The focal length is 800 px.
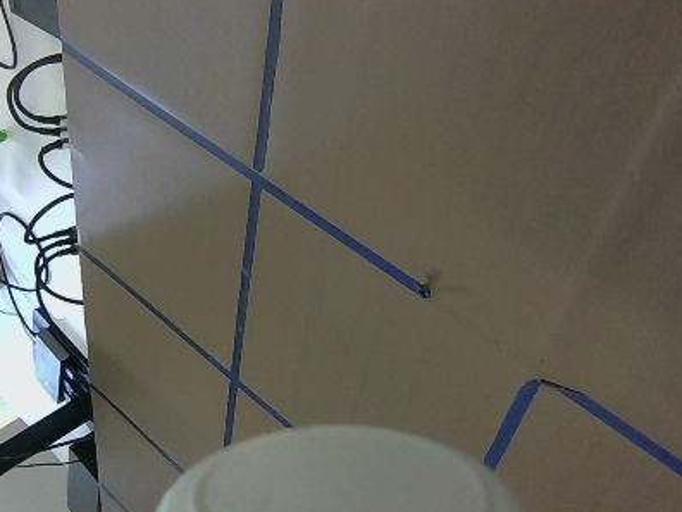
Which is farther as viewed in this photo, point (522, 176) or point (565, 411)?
point (565, 411)

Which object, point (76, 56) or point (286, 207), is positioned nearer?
point (286, 207)

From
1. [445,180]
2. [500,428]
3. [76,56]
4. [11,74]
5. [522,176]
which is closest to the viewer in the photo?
[522,176]

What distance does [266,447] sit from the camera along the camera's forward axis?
13.8cm

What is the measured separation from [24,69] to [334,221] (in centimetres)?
39.3

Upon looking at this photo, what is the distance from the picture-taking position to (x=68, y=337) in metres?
1.16

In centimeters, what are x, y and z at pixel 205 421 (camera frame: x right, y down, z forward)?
(-14.1, 17.3, 82.9)

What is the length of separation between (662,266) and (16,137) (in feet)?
2.67

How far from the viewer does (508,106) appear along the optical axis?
1.394 ft

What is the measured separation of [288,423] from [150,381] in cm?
22.6

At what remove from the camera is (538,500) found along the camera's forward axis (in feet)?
1.80

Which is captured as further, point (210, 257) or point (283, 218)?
point (210, 257)

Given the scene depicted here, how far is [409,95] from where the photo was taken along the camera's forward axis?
1.519 feet

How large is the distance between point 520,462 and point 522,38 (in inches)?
11.18

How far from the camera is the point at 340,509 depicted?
4.73 inches

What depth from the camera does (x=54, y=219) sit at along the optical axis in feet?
3.05

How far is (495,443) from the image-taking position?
0.55 m

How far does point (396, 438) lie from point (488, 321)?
0.38m

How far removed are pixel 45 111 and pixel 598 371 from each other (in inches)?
25.10

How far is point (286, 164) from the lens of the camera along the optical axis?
55.9 cm

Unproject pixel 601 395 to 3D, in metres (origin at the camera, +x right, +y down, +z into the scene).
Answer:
(0.149, 0.080, 0.474)

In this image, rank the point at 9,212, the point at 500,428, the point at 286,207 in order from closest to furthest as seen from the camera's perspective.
1. the point at 500,428
2. the point at 286,207
3. the point at 9,212

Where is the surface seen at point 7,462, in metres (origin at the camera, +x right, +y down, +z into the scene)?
(-0.483, 0.300, 1.127)
